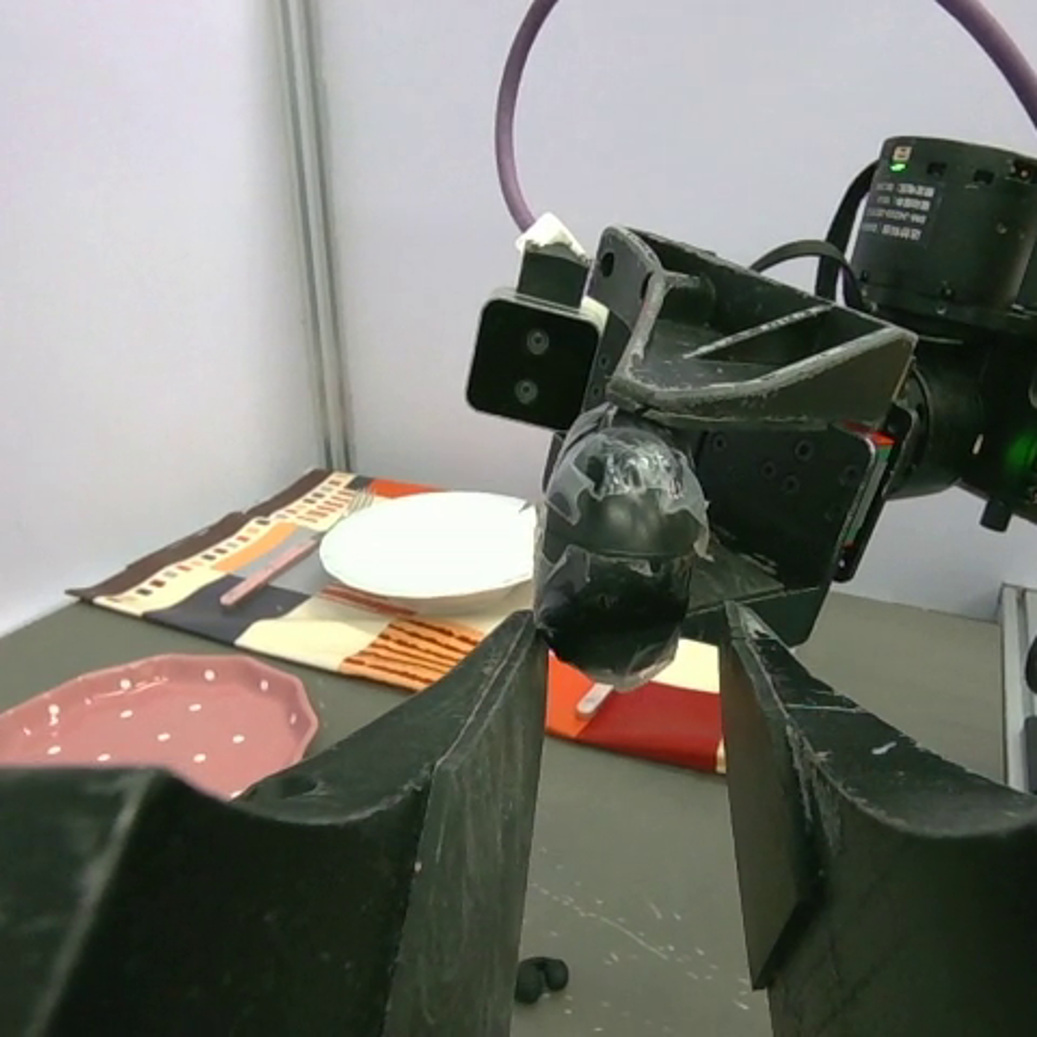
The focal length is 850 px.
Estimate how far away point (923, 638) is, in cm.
68.4
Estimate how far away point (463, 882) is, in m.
0.08
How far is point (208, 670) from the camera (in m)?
0.57
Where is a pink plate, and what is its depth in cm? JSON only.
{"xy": [221, 722], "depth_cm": 53.2}
